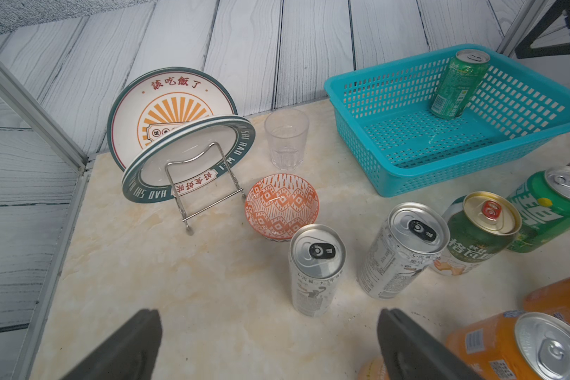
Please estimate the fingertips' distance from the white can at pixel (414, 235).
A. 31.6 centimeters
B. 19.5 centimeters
B
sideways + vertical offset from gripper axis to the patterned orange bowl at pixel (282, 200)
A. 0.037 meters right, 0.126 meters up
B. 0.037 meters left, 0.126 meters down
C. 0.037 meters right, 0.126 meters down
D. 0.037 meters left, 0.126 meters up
C
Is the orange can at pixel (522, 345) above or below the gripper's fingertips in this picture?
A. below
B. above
A
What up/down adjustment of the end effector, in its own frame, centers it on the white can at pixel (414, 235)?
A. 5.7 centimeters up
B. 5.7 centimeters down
B
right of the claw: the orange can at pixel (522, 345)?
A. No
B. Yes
B
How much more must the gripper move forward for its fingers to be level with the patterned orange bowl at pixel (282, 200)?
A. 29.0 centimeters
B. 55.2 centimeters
A
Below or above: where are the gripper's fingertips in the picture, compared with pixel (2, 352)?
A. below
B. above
B
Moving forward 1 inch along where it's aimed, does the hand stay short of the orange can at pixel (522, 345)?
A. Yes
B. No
A
